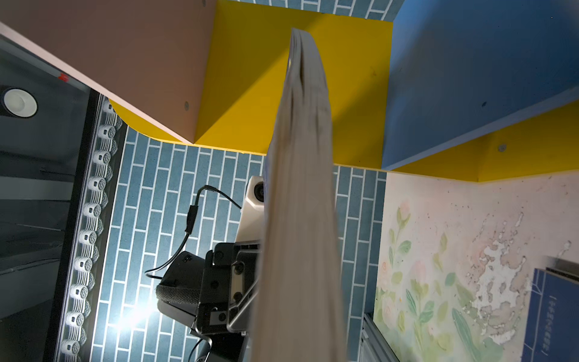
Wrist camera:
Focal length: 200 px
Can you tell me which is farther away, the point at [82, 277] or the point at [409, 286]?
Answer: point at [82, 277]
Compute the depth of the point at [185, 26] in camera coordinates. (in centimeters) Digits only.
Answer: 22.8
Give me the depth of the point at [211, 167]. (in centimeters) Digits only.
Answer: 64.2
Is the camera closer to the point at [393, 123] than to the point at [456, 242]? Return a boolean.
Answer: True
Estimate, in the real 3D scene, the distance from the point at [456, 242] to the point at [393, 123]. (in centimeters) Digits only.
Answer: 20.6
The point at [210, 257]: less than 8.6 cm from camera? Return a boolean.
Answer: False
